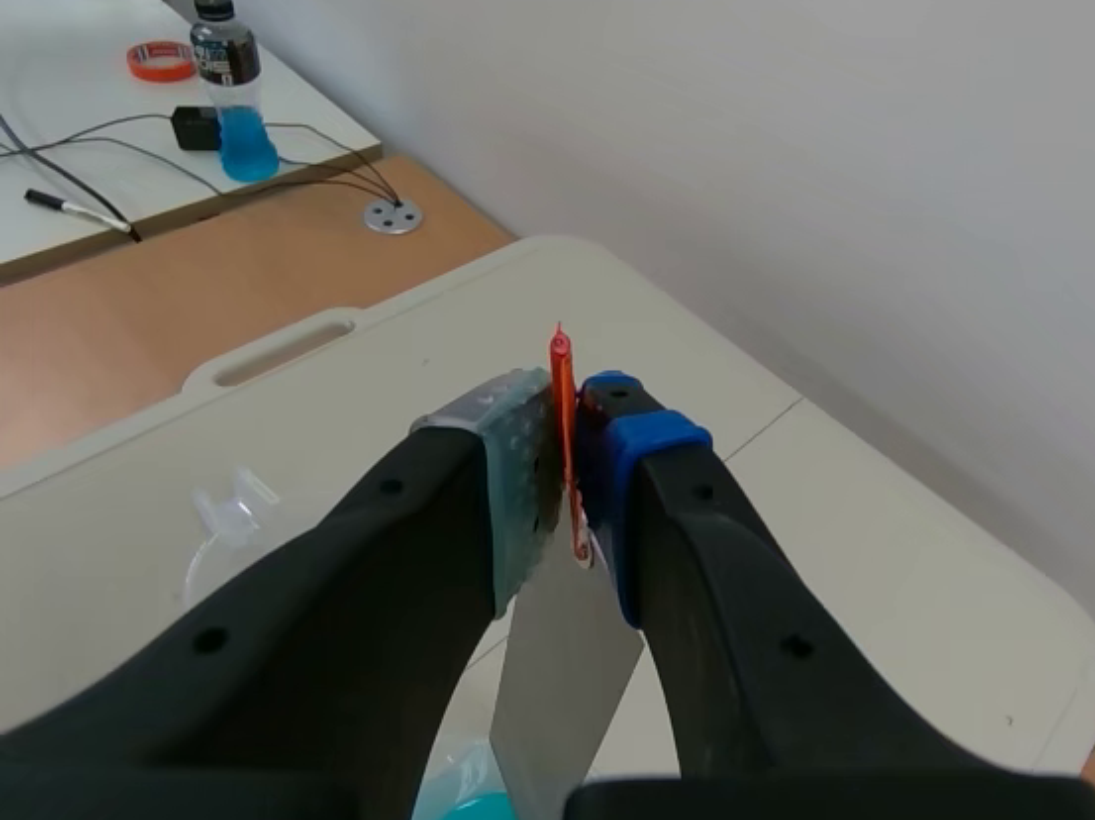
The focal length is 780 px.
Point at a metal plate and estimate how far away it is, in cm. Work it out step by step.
Position in the image: (389, 218)
Edge pixels: (365, 215), (422, 219)
Apparent span = √((422 - 365)² + (219 - 215)²) = 57 px
Real span ≈ 7.3 cm
Depth = focal length × real span / apparent span = 780 × 7.3 / 57 = 99.9 cm
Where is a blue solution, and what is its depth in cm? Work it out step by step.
Position in the image: (248, 153)
Edge pixels: (247, 105), (250, 180)
Apparent span = √((250 - 247)² + (180 - 105)²) = 75 px
Real span ≈ 9.2 cm
Depth = focal length × real span / apparent span = 780 × 9.2 / 75 = 95.7 cm
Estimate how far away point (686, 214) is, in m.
0.789
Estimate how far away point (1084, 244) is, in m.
0.538
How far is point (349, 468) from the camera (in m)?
0.491
